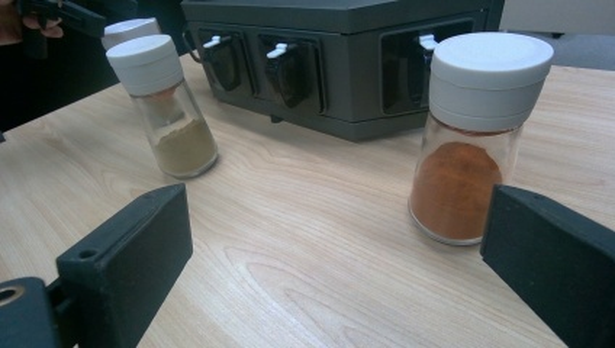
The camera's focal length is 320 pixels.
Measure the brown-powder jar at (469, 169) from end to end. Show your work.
Physical span ≈ 15.2 cm
Endpoints: (454, 244), (497, 33)
Span in the image = √((497 − 454)² + (244 − 33)²) = 215 px
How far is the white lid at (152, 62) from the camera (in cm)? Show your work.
Physical span ≈ 5.6 cm
Endpoints: (117, 75), (176, 54)
Span in the image = √((176 − 117)² + (75 − 54)²) = 63 px
Distance = focal length × physical span ÷ span in the image = 320 × 5.6 ÷ 63 = 28.4 cm
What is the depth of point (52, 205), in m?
0.383
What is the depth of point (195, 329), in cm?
23.4
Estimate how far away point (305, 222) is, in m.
0.304
